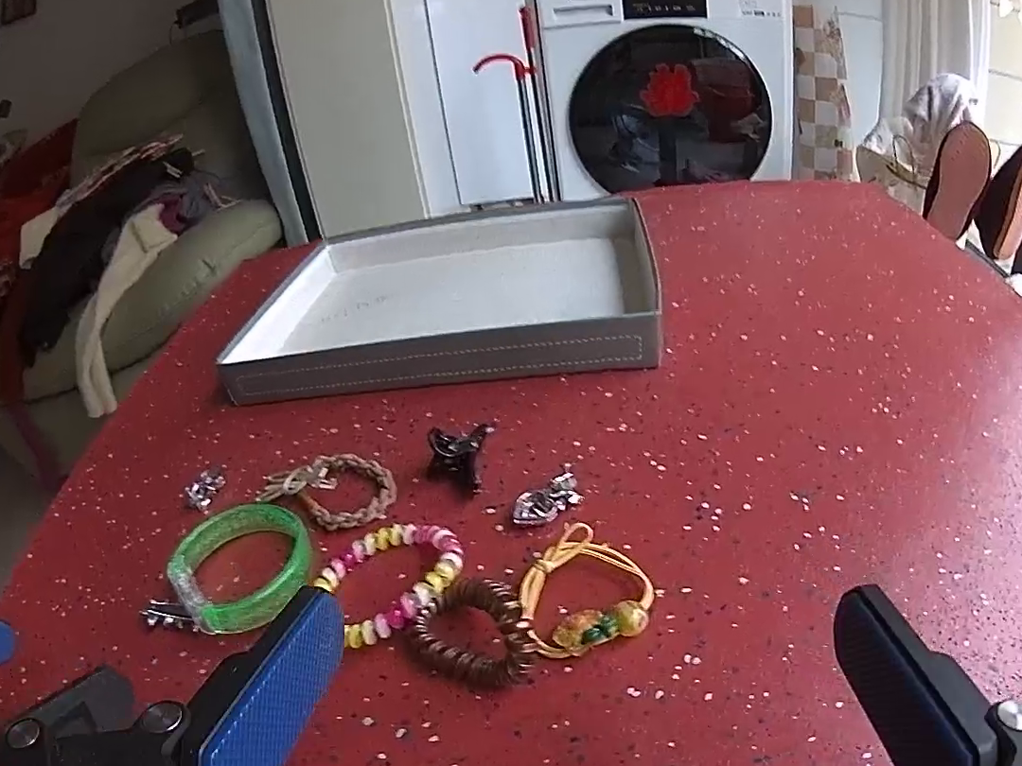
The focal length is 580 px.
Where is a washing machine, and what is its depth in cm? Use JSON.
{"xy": [667, 73], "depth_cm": 118.0}
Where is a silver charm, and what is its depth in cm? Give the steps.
Location: (536, 508)
Opposite edges: (513, 521), (575, 484)
Size in the image = √((575 - 513)² + (521 - 484)²) = 72 px
Real size ≈ 3.3 cm
Distance = focal length × real size / size in the image = 580 × 3.3 / 72 = 26.6 cm
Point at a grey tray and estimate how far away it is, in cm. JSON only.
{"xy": [515, 290], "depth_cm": 42.5}
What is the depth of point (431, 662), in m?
0.203
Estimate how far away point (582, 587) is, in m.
0.225
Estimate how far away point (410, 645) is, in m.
0.210
